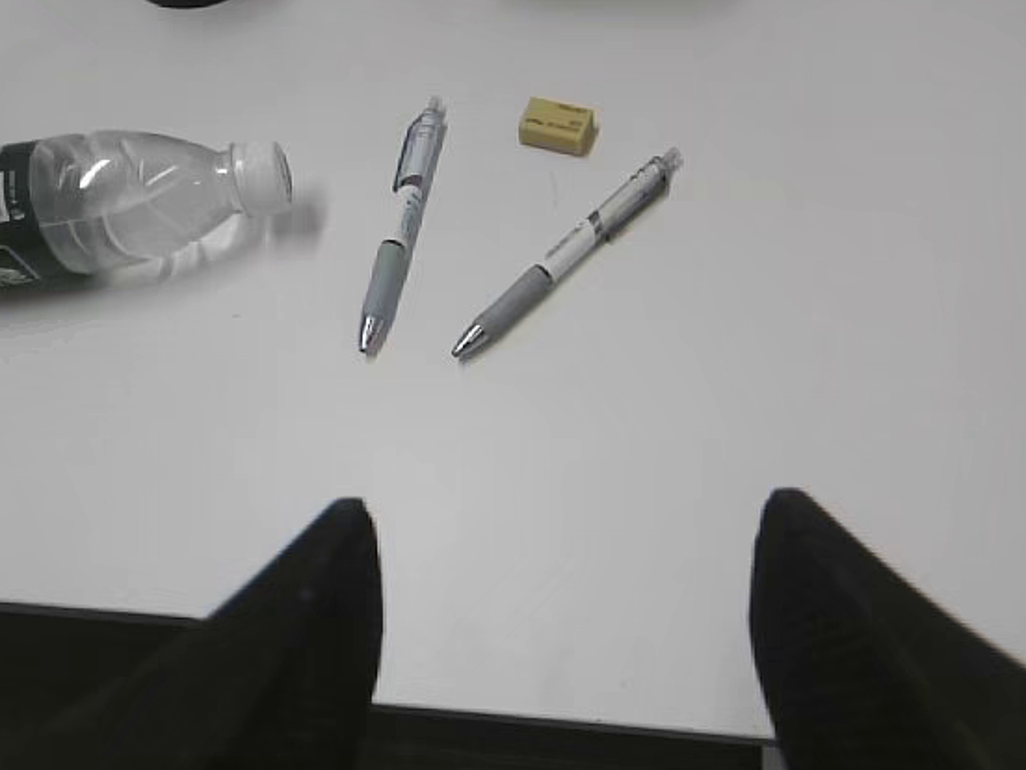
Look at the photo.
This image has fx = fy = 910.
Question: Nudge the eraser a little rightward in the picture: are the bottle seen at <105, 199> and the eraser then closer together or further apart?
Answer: Further apart.

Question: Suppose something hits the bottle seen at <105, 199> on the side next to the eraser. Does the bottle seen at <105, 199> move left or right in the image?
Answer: Left.

